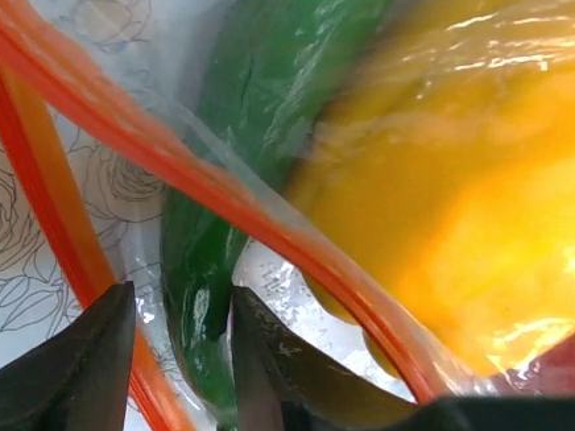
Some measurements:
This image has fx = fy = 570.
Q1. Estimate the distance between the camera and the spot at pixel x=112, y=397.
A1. ~10.1 cm

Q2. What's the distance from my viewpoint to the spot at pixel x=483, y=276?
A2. ~12.2 cm

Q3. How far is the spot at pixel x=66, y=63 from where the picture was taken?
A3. ~10.2 cm

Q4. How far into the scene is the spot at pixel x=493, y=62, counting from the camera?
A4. ~11.7 cm

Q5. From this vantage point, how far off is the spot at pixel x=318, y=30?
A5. ~11.9 cm

